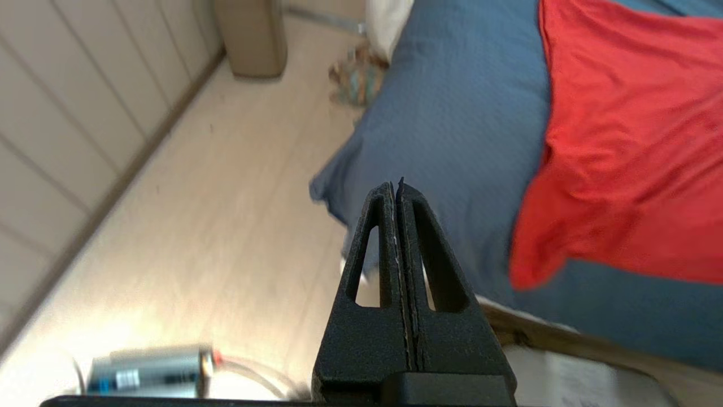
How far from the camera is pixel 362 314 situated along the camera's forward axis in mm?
83

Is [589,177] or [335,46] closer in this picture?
[589,177]

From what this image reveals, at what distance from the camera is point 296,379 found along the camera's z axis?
2.790ft

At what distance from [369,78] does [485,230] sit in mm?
987

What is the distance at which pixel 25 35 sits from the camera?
76.8cm

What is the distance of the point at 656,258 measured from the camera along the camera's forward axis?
1.224 feet

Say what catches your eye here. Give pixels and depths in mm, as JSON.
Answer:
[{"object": "shirt", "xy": [627, 142], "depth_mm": 378}]

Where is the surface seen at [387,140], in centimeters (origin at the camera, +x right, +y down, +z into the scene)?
(2.9, -7.6, 41.8)

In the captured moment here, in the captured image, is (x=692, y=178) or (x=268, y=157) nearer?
(x=692, y=178)

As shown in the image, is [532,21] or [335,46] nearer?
[532,21]

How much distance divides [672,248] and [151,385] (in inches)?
37.49

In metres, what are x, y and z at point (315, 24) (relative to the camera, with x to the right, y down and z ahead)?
(-0.183, -0.731, 1.459)

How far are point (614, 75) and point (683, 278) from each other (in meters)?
0.237

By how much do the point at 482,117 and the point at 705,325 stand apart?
33.7cm

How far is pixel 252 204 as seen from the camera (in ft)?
3.559

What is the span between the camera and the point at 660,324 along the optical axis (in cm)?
41.9

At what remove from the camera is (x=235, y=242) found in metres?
1.026

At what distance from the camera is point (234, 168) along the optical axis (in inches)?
44.95
